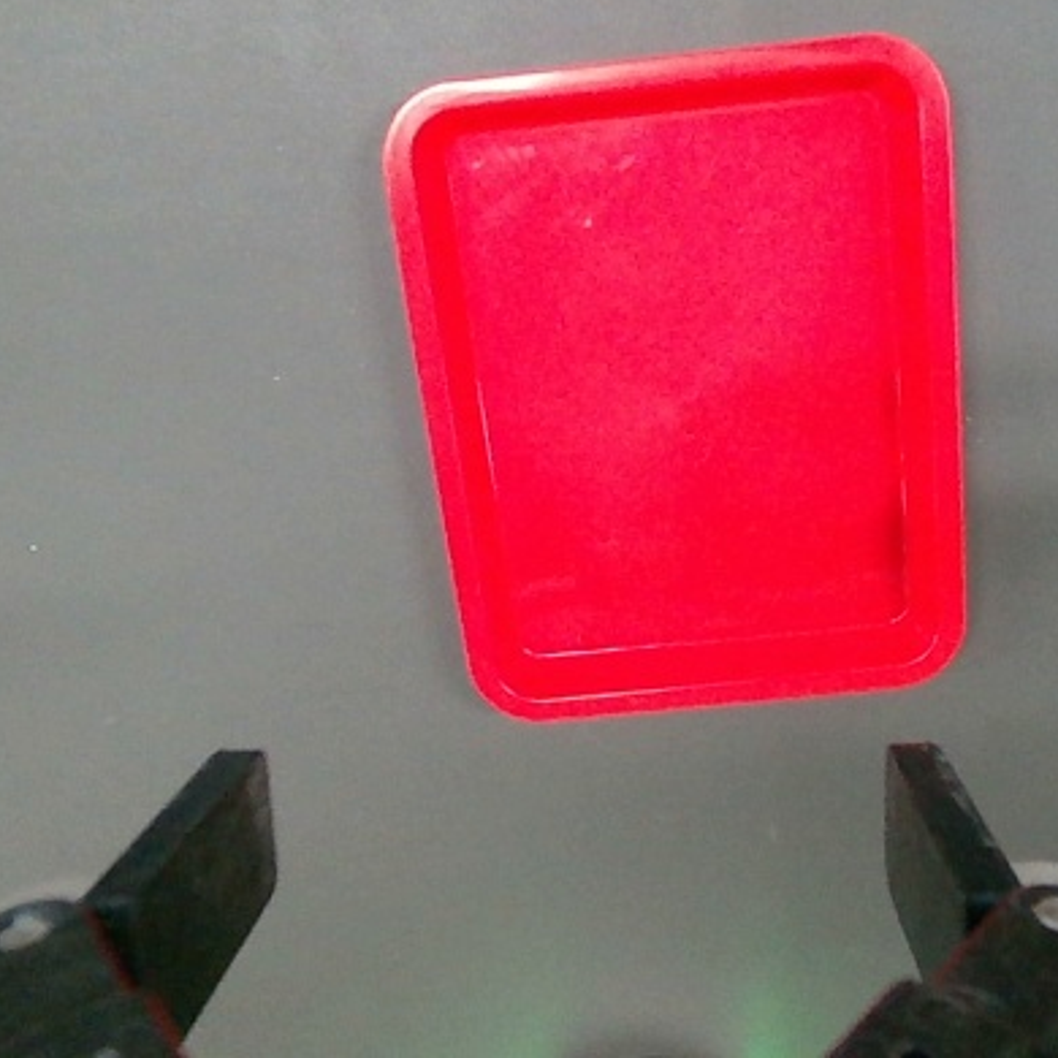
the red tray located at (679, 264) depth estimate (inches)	21
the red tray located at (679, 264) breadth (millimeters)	265
